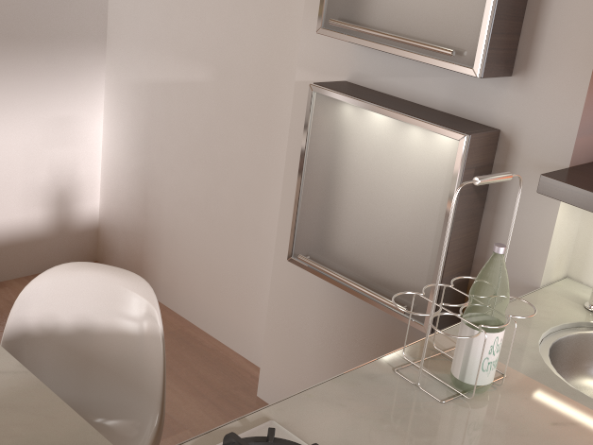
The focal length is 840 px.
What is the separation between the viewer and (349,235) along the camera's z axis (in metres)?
2.56

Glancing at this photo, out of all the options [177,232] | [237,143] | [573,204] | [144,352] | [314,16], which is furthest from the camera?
[177,232]

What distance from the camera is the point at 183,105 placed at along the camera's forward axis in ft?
11.7

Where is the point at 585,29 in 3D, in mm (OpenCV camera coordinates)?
(732, -487, 2075)

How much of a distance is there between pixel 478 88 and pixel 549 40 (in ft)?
0.83

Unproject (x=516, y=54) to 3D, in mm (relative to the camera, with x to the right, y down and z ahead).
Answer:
(592, -453, 2224)

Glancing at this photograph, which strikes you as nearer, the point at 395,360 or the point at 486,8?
the point at 395,360

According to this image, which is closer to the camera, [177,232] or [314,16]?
[314,16]

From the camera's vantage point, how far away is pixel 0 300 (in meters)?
3.78

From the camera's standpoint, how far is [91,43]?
3852 mm

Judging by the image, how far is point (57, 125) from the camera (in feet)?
12.7

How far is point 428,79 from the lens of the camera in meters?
2.45

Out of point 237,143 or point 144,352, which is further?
point 237,143

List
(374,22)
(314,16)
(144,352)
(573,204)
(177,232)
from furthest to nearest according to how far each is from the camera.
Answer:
(177,232), (314,16), (374,22), (144,352), (573,204)

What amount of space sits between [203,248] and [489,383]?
2091 millimetres

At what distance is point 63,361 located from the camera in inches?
89.0

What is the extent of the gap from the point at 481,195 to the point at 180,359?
1.64m

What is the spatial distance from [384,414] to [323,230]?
1.09 metres

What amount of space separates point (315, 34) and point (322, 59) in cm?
9

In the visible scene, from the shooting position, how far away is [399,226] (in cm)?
241

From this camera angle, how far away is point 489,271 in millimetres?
1641

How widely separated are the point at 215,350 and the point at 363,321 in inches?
38.5

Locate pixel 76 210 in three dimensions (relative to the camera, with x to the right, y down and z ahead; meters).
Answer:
(-1.05, -0.06, 4.10)
